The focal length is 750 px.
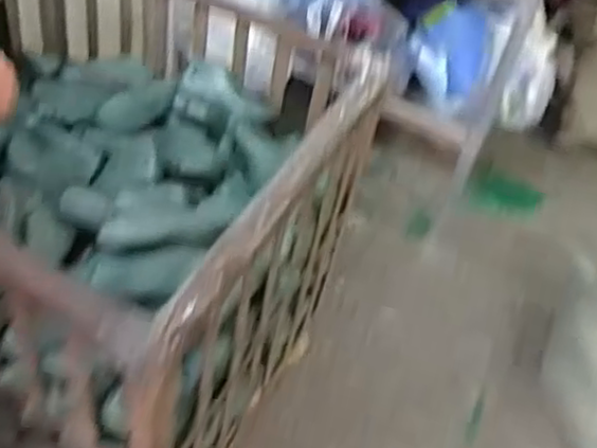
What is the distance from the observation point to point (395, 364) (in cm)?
172.4

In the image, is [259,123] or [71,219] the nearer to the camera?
[71,219]

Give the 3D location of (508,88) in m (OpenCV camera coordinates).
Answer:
(0.448, -0.295, 1.652)

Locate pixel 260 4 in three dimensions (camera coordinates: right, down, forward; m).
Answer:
(-0.087, -0.507, 1.698)

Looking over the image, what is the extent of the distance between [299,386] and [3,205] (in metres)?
0.758

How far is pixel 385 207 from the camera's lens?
2068 mm

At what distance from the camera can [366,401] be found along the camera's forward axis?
163.9 centimetres

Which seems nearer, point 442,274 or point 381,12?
point 381,12

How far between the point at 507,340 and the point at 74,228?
1.091 m

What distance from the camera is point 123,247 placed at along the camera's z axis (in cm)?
99.7

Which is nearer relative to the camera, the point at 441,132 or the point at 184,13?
the point at 184,13

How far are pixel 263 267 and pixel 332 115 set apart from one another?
223 millimetres

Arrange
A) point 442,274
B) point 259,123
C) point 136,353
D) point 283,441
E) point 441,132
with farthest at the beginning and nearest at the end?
point 442,274, point 441,132, point 283,441, point 259,123, point 136,353

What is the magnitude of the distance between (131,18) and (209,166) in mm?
371

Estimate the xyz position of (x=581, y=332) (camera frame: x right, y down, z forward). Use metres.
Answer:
(0.577, 0.215, 1.664)

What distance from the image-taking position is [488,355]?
1785 mm

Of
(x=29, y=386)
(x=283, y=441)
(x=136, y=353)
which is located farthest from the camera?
(x=283, y=441)

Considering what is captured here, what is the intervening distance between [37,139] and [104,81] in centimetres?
19.0

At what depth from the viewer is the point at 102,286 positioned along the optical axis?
0.952 m

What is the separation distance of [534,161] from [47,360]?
5.488 feet

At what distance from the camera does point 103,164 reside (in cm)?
123.4

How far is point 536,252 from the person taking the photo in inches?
82.23

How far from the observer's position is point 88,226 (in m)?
1.121
